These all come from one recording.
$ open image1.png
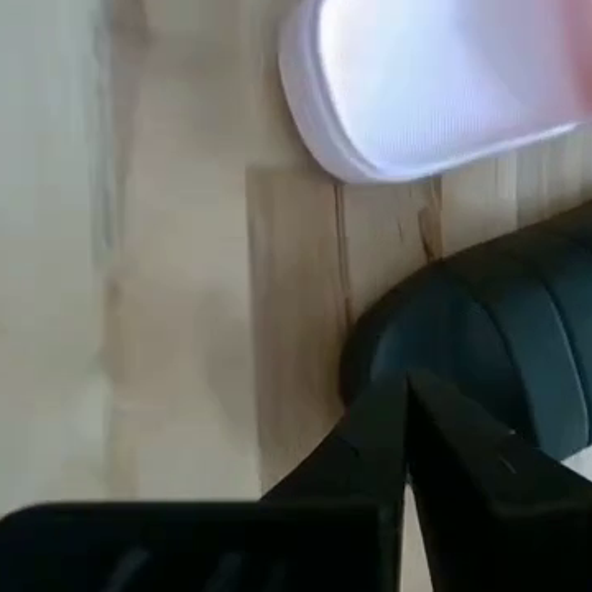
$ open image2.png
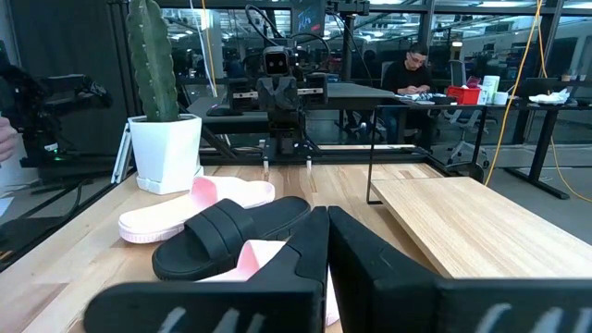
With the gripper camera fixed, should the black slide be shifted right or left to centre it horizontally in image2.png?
right
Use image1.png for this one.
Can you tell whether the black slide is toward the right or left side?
right
